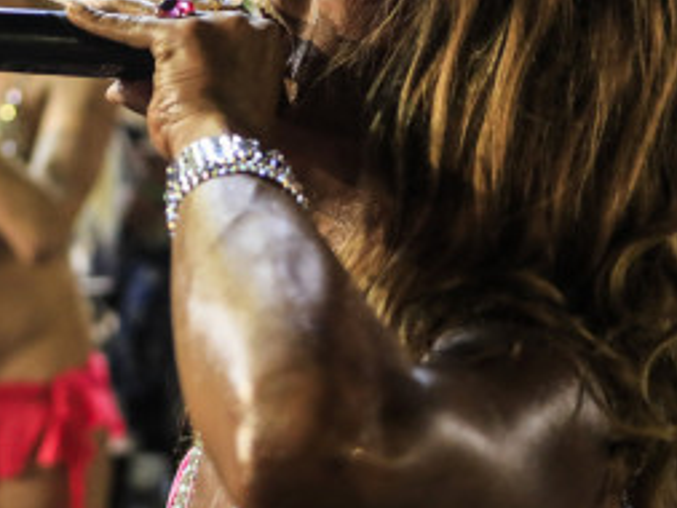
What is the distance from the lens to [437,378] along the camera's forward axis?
103 cm

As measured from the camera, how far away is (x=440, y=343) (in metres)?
1.12

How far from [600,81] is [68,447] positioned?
196cm

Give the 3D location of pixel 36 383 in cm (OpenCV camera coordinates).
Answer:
(-60, 26, 291)

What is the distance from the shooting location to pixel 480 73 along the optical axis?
1148 millimetres

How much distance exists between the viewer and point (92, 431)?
2965mm

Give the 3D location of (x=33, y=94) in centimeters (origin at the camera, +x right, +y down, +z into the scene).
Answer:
(-63, -33, 305)

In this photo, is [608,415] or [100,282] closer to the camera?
[608,415]

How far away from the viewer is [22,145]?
3022 millimetres

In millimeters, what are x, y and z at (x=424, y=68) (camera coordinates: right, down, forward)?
(65, -143, 1158)

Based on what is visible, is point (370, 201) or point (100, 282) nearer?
point (370, 201)

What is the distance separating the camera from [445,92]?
3.77 ft

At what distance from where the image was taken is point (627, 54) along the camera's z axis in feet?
3.80

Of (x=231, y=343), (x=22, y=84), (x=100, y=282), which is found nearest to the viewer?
(x=231, y=343)

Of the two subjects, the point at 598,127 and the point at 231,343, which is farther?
the point at 598,127

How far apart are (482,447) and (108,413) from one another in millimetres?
2095

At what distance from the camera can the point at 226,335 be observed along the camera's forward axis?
97cm

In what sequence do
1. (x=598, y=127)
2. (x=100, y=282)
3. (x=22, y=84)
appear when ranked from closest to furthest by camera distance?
1. (x=598, y=127)
2. (x=22, y=84)
3. (x=100, y=282)

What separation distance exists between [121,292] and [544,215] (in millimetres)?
3699

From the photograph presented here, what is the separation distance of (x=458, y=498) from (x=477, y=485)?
0.02m

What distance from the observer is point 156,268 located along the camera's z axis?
4.62m

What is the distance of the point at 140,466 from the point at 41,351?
3.51 meters

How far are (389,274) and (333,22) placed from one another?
0.21 m
